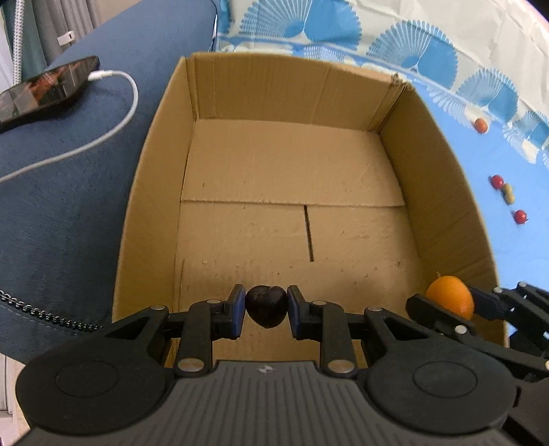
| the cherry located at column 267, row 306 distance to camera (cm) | 13.9 |
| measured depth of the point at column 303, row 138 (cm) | 32.0 |
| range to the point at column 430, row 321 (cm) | 12.8 |
